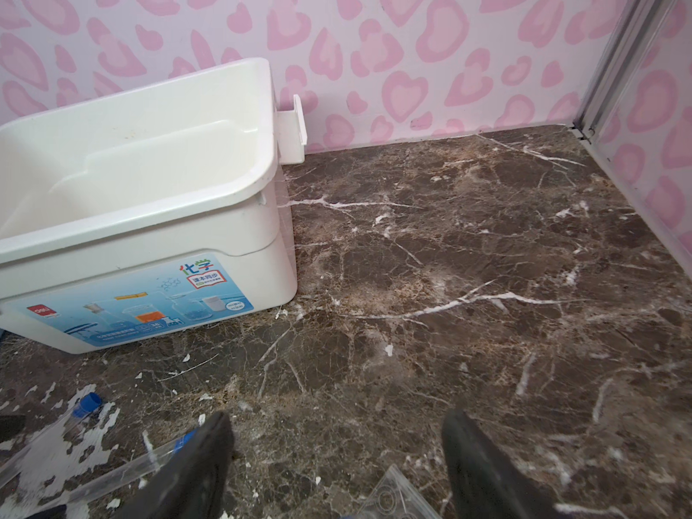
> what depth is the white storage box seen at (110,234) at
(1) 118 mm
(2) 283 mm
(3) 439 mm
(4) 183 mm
4
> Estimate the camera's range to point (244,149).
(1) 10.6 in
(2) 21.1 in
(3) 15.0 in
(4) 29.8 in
3
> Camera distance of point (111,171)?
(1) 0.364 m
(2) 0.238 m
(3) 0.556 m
1
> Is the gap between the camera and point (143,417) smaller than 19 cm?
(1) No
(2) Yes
1
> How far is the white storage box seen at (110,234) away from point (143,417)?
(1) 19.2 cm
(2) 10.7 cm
1
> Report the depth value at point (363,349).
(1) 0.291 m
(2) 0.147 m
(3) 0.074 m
1
